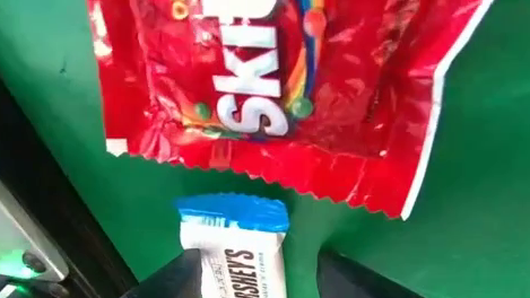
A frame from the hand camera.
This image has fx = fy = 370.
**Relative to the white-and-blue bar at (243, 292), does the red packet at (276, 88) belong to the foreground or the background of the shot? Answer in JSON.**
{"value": "the foreground"}

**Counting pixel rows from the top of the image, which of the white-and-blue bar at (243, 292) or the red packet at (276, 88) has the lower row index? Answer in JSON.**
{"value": "the red packet"}

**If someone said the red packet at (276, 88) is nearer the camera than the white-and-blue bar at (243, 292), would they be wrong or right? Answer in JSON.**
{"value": "right"}

